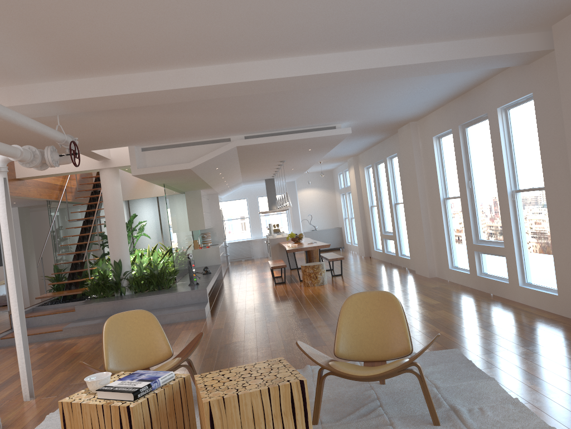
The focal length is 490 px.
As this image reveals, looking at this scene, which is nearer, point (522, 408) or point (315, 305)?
point (522, 408)

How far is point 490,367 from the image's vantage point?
153 inches

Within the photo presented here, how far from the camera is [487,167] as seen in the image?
644 centimetres

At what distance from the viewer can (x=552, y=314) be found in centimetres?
521

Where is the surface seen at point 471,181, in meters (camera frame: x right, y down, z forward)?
(2.60, -0.46, 6.91)

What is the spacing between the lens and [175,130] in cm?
667

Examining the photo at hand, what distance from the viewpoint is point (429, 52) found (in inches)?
180

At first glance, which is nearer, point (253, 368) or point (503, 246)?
point (253, 368)

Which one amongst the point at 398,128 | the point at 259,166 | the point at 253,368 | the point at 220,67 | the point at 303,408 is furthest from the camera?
the point at 259,166

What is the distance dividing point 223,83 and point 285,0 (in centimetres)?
130

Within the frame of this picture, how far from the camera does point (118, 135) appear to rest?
653 cm

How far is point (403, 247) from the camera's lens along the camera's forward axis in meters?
10.4

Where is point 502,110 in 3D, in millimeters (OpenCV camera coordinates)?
(2574, -1229, 5875)

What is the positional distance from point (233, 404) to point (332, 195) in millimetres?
14848

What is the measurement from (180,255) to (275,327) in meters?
4.62

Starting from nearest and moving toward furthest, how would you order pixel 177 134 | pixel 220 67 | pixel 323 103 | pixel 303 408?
pixel 303 408
pixel 220 67
pixel 323 103
pixel 177 134

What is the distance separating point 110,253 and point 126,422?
6424mm

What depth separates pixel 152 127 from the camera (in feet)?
20.6

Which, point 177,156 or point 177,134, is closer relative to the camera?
point 177,134

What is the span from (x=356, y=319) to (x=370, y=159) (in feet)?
28.4

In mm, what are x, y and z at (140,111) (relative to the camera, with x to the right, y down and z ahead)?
(-1590, -1120, 5411)

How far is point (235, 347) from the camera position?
5.52 metres

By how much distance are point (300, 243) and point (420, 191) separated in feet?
11.2
